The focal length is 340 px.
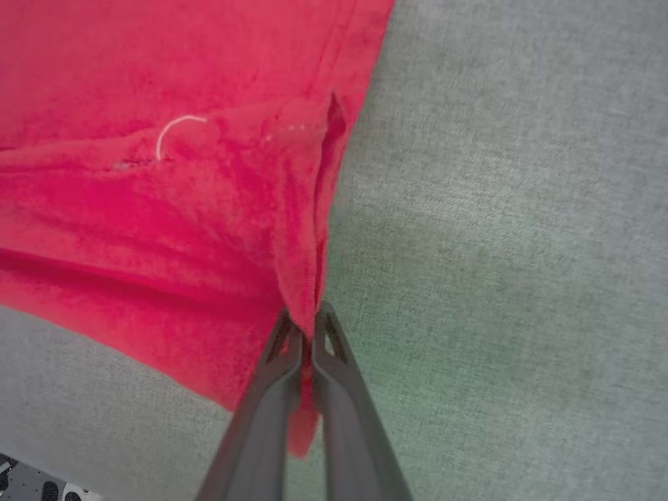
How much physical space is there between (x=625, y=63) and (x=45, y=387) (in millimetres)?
260

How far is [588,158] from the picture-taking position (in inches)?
4.93

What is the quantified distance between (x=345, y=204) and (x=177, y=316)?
7.4 cm

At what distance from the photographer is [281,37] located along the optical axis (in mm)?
118

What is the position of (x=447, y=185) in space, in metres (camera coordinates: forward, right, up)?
(0.126, 0.040, 0.023)

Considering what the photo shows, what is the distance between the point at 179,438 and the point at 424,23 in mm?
185

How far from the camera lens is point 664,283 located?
0.418 ft

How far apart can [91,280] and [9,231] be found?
1.55 inches

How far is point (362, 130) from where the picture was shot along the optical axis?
0.125 meters

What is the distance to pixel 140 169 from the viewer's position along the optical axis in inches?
4.51

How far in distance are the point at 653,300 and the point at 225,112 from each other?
0.533ft

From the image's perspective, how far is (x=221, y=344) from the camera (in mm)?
122

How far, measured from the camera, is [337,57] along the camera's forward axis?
4.65 inches

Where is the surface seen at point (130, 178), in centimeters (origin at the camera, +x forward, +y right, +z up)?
(11.6, -7.2, 2.6)

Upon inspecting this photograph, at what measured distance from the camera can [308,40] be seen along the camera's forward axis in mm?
118

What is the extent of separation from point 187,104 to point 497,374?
0.486 feet

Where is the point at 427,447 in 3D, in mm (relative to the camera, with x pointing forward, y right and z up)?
(128, 34, -72)

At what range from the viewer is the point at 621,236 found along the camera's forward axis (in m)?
0.126
